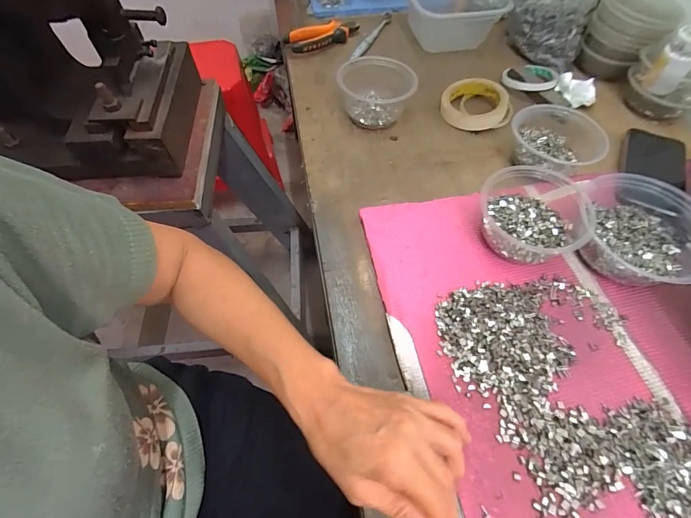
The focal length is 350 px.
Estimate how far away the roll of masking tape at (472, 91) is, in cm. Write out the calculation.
Edges: (440, 106), (511, 106)
True size parallel to the image plane ~ 11.2 cm
Size in pixels = 511 - 440 = 71 px
Depth = focal length * true size / size in pixels = 350 * 11.2 / 71 = 55.2 cm
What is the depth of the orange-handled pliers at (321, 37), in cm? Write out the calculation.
Edges: (284, 43), (359, 27)
True size parallel to the image plane ~ 14.3 cm
Size in pixels = sqrt((359 - 284)**2 + (43 - 27)**2) = 77 px
Depth = focal length * true size / size in pixels = 350 * 14.3 / 77 = 65.0 cm
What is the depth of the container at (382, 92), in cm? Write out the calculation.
Edges: (336, 82), (418, 82)
True size parallel to the image plane ~ 12.6 cm
Size in pixels = 418 - 336 = 82 px
Depth = focal length * true size / size in pixels = 350 * 12.6 / 82 = 53.8 cm
